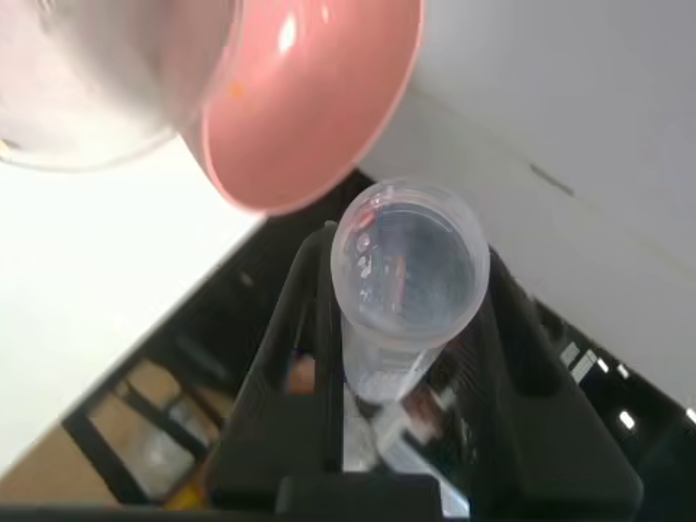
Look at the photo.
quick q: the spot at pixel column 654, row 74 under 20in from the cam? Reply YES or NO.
YES
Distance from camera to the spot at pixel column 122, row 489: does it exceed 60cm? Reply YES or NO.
YES
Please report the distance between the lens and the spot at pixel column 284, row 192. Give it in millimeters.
It's 282mm away.
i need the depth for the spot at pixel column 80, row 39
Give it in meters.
It's roughly 0.207m from the lens.
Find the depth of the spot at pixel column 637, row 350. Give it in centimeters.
About 54.0cm from the camera.
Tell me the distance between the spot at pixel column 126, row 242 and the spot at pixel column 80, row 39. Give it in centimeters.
approx 13.2cm
